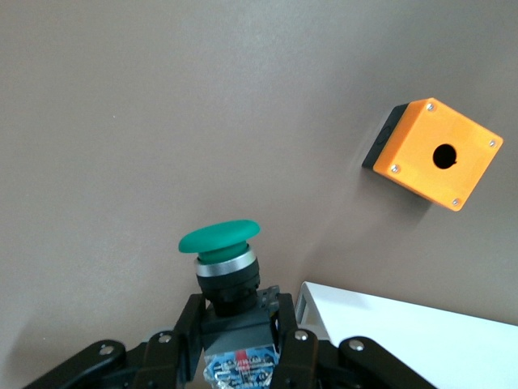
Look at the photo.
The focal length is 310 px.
the cabinet camera range	260 mm
the button camera range	136 mm
the orange cube camera range	268 mm
